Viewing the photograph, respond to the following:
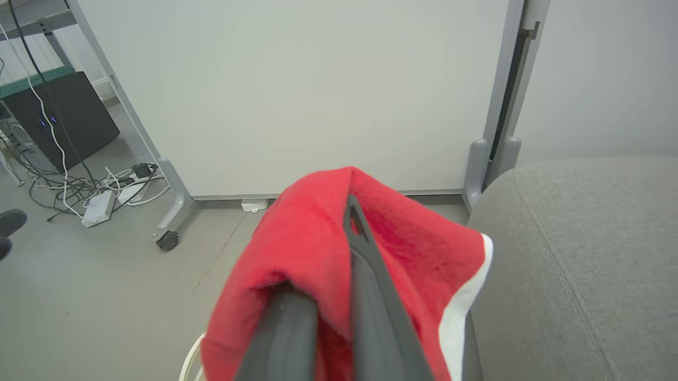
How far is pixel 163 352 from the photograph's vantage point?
0.571 m

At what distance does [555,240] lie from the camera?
0.918ft

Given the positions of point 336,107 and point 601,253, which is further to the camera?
point 336,107

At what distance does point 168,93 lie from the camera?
693 mm

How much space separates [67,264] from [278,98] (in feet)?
3.086

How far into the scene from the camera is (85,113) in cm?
162.7

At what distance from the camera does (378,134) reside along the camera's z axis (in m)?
0.690

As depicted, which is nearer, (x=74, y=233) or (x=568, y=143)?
(x=568, y=143)

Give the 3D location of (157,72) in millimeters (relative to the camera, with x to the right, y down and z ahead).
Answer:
(-468, -305, 660)

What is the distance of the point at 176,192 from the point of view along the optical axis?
894mm

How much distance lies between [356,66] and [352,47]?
4.2 cm

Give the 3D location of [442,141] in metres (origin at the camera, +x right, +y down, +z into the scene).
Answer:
(0.280, -0.126, 0.679)

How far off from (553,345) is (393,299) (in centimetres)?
27.7

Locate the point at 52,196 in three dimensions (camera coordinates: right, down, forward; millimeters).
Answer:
(-1445, 39, 1248)

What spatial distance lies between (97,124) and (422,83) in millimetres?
2180

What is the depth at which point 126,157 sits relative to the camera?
1555 mm

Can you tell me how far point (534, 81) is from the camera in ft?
1.840

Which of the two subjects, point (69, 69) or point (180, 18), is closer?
point (180, 18)

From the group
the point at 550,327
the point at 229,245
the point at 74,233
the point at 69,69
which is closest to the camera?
the point at 550,327

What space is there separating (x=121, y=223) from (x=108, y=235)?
0.214 ft

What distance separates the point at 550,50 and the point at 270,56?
61.0 cm

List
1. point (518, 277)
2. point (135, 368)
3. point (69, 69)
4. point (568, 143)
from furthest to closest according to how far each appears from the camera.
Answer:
point (69, 69)
point (568, 143)
point (135, 368)
point (518, 277)

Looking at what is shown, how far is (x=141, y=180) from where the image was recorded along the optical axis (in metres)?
1.194
